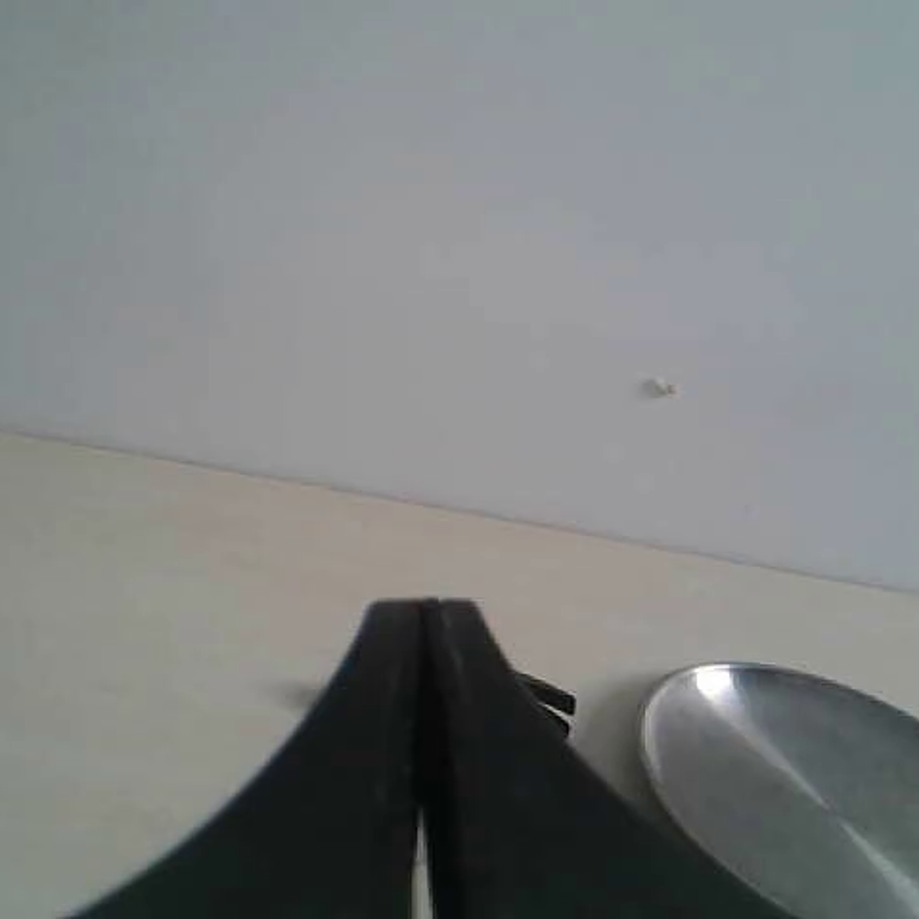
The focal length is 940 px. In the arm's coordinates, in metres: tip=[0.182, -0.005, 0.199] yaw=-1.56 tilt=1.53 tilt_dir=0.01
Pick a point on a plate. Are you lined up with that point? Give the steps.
Plate: pixel (835, 793)
Where the gripper would land, going straight down: below the picture
Offset right in the picture ≈ 0.250 m
Offset up in the picture ≈ 0.270 m
Picture right, in the arm's axes = (cos(yaw), sin(yaw)) = (cos(-1.56), sin(-1.56)) = (0.011, -1.000)
Picture up, in the arm's axes = (-sin(yaw), cos(yaw)) = (1.000, 0.011)
Move = offset right × picture right + offset up × picture up = 0.250 × (0.011, -1.000) + 0.270 × (1.000, 0.011) = (0.273, -0.247) m
New position = tip + move = (0.182, -0.005) + (0.273, -0.247) = (0.455, -0.252) m
Distance to move = √(0.273² + (-0.247)²) = 0.368 m
Lined up (within 0.02 m)? 0.368 ≥ 0.02, so no
